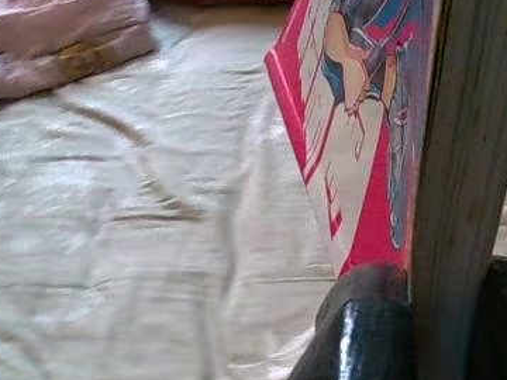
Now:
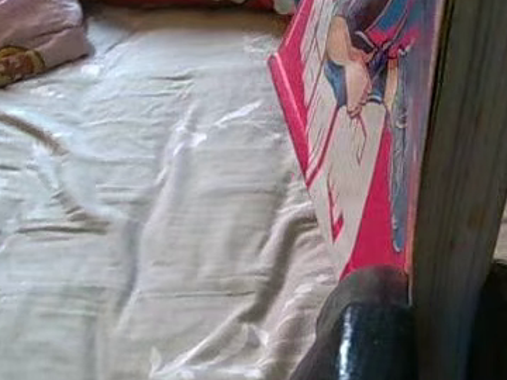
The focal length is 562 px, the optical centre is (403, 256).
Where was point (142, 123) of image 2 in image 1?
[220, 115]
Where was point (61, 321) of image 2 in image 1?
[171, 305]
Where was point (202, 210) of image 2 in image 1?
[291, 199]
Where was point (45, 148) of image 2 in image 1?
[127, 139]
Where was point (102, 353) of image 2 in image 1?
[216, 336]
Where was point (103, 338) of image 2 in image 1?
[214, 321]
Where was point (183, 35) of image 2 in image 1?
[246, 31]
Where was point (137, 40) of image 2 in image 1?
[201, 35]
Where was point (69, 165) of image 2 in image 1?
[155, 156]
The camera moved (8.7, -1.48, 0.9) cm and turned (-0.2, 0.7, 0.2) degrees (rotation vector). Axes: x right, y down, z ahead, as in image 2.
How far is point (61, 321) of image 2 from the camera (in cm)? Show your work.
In image 1: (171, 305)
Lens distortion: small
Without the rotation = (171, 305) rotated by (0.2, -0.7, -0.2) degrees = (163, 304)
Shift in x = 163 − 61 = 102 px
Pixels from centre = 163 − 403 = -240 px
Depth = (focal length × move right − pixels from centre × move ahead) / shift = (562 × 8.7 − (-240) × 0.9) / 102 = (4889.4 − (-216)) / 102 = 5105.4 / 102 = 50.1 cm
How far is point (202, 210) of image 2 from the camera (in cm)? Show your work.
In image 1: (291, 199)
Lens distortion: small
Without the rotation = (291, 199) rotated by (0.2, -0.7, -0.2) degrees = (284, 197)
Shift in x = 284 − 202 = 82 px
Pixels from centre = 284 − 403 = -119 px
Depth = (focal length × move right − pixels from centre × move ahead) / shift = (562 × 8.7 − (-119) × 0.9) / 82 = (4889.4 − (-107.1)) / 82 = 4996.5 / 82 = 60.9 cm
